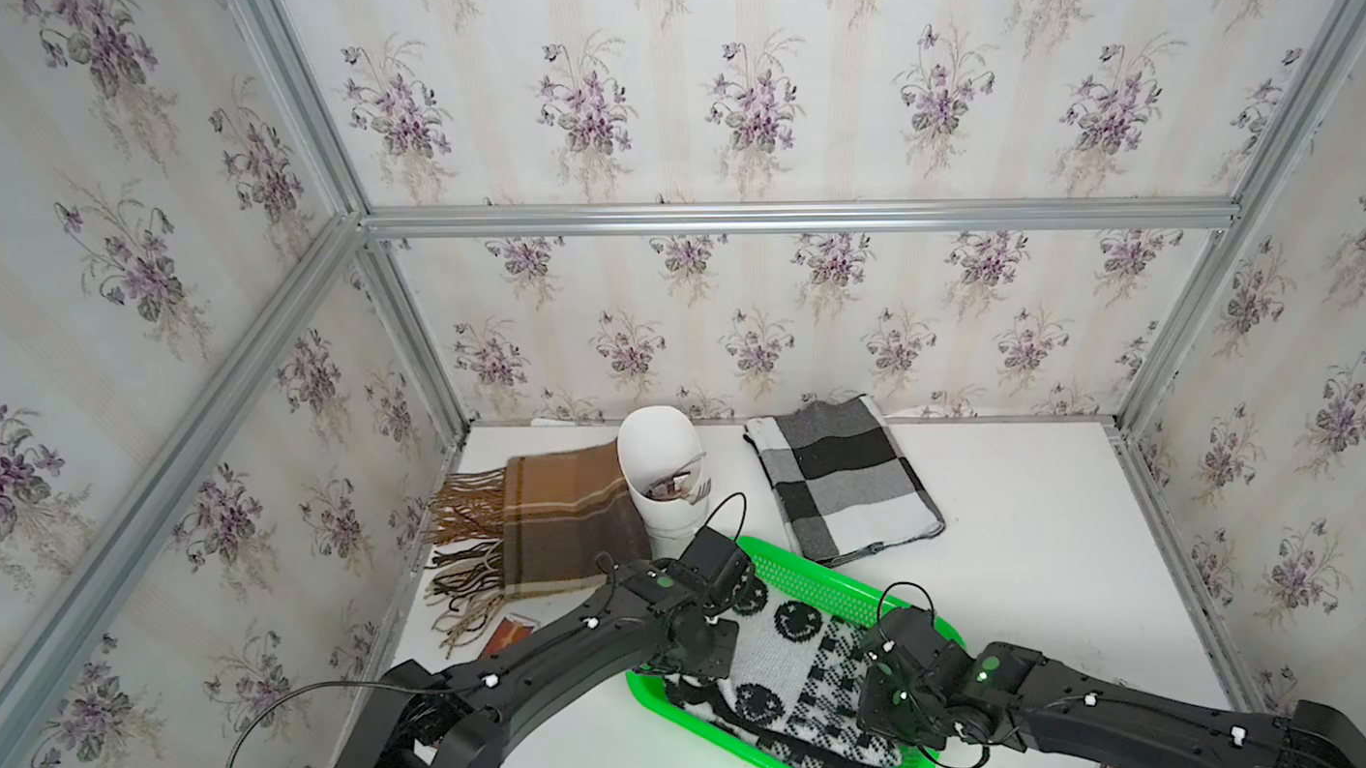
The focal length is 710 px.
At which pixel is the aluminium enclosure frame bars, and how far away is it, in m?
(374, 222), 0.955 m
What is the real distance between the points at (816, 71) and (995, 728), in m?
0.769
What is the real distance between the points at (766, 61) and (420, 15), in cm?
39.4
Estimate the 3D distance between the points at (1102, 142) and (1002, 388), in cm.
42.1
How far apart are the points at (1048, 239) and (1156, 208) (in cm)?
14.2
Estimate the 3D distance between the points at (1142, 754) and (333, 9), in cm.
108.3
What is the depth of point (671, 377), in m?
1.205
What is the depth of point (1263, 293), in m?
0.960
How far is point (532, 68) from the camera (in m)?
0.845
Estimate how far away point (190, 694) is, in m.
0.703
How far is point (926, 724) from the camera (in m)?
0.692
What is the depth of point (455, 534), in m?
1.070
